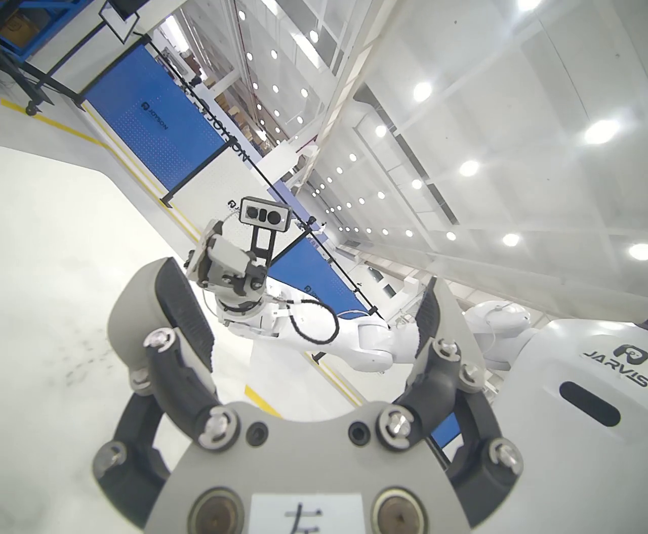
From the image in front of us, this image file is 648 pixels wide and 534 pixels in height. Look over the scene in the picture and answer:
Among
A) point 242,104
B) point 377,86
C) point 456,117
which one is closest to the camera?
point 456,117

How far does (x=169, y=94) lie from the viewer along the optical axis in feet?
8.48

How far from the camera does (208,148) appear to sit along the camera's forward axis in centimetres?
277.9

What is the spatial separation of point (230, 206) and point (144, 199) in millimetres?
900

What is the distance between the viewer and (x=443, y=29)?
4256 millimetres

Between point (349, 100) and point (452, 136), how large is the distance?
9.277 ft

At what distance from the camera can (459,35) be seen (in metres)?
4.15

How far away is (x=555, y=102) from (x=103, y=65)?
22.418 ft

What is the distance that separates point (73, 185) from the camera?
0.43 m

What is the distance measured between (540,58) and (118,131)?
6477 mm

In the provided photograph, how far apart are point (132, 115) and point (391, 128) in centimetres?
599.7

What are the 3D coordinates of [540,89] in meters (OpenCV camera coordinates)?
(4.068, -3.210, 3.914)

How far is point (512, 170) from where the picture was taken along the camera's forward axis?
5203 mm

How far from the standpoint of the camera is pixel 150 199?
101.77 inches

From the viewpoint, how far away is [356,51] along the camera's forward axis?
5.00 m

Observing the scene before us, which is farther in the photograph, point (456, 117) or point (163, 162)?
point (456, 117)

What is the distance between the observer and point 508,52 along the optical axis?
3844 mm

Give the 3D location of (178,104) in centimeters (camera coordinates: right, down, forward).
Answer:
(-153.6, -184.0, 261.8)

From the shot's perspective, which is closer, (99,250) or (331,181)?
(99,250)

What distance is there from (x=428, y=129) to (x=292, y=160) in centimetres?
361.7

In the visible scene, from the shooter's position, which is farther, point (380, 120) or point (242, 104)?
point (242, 104)

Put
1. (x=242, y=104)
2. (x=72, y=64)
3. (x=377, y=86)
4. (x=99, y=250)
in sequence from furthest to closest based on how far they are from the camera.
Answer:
(x=242, y=104), (x=377, y=86), (x=72, y=64), (x=99, y=250)

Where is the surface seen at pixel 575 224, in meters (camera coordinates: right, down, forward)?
(5.817, -0.961, 4.975)
